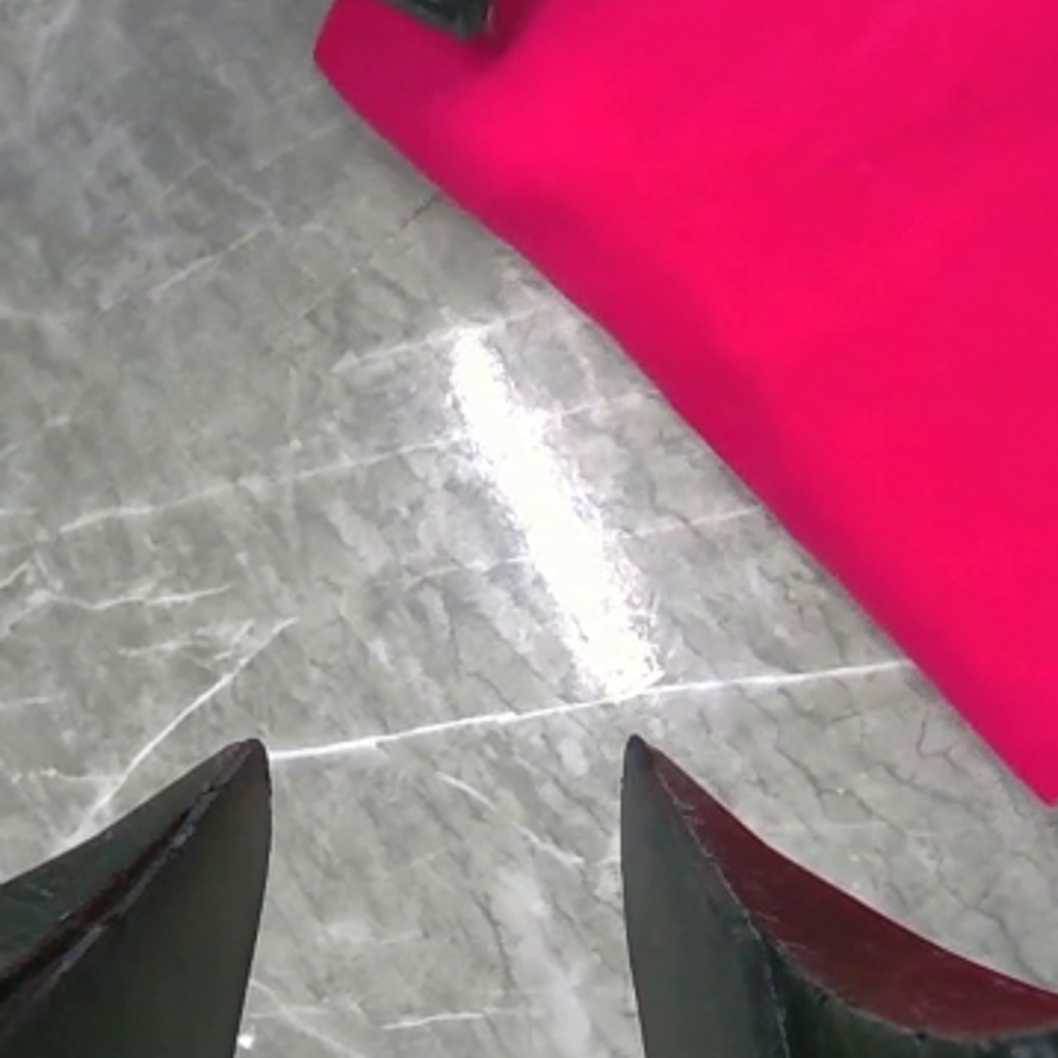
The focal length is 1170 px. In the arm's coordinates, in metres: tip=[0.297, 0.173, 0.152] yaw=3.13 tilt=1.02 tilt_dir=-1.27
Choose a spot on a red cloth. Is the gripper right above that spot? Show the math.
Red cloth: pixel (994, 229)
Going straight down, the gripper lands at: (740, 746)
Offset right in the picture ≈ 0.060 m
Offset up in the picture ≈ 0.108 m
Picture right, in the arm's axes = (cos(yaw), sin(yaw)) = (cos(3.13), sin(3.13)) = (-1.000, 0.012)
Picture up, in the arm's axes = (-sin(yaw), cos(yaw)) = (-0.012, -1.000)
Move = offset right × picture right + offset up × picture up = 0.060 × (-1.000, 0.012) + 0.108 × (-0.012, -1.000) = (-0.061, -0.107) m
Target = tip + move = (0.297, 0.173) + (-0.061, -0.107) = (0.236, 0.066) m
Length of the move = √((-0.061)² + (-0.107)²) = 0.123 m
Lined up (within 0.02 m)? 0.123 ≥ 0.02, so no
